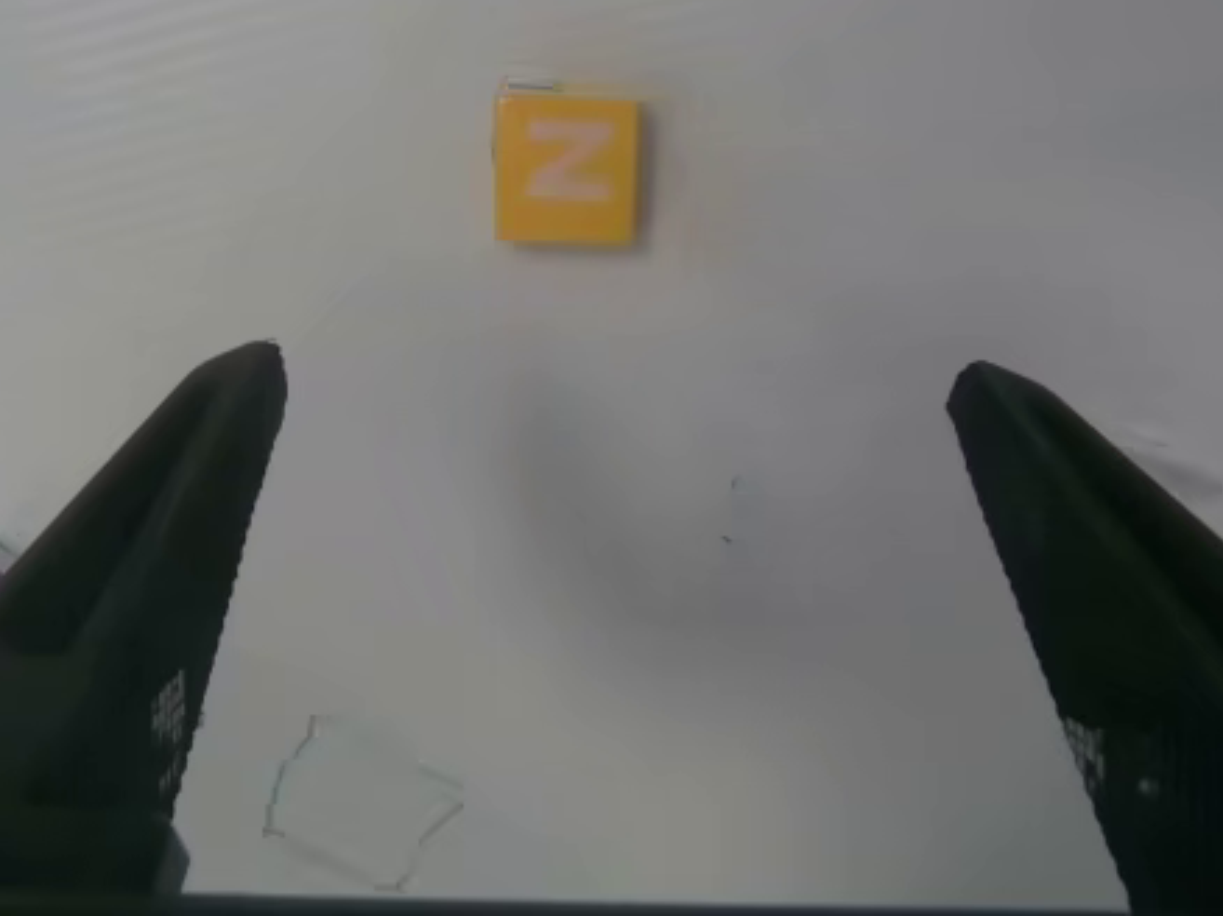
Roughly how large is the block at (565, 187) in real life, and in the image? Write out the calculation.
Actual size ≈ 3.1 cm
Opposite edges: (564, 243), (568, 87)
Apparent size = sqrt((568 - 564)^2 + (243 - 87)^2) = 156 px
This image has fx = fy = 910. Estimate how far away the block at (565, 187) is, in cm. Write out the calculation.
Distance from the camera = focal length * actual size / apparent size = 910 * 3.1 / 156 = 18.1 cm
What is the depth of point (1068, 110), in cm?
19.5
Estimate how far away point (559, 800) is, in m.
0.262
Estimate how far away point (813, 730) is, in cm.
25.1
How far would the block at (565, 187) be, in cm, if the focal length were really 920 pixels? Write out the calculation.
Distance from the camera = focal length * actual size / apparent size = 920 * 3.1 / 156 = 18.3 cm
